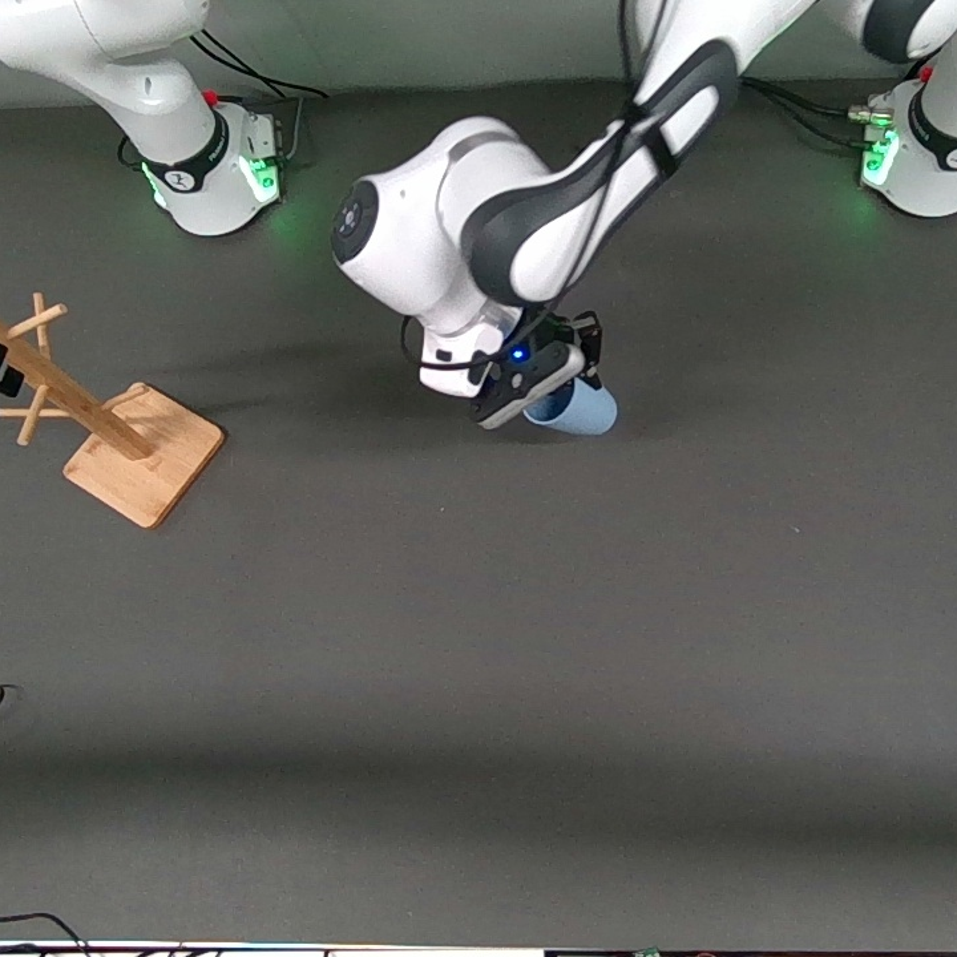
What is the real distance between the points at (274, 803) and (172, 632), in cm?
24.5
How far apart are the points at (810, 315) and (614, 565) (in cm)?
44.2
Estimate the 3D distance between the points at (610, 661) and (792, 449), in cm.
35.9
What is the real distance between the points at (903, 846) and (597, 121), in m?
1.05
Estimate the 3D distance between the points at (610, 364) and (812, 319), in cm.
28.3
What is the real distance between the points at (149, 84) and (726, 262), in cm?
77.0
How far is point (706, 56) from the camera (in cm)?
61.9
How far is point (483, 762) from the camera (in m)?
1.00
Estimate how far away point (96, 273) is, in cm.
125.5
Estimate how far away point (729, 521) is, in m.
1.08
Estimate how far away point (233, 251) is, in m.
1.26
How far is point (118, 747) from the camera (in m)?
1.01
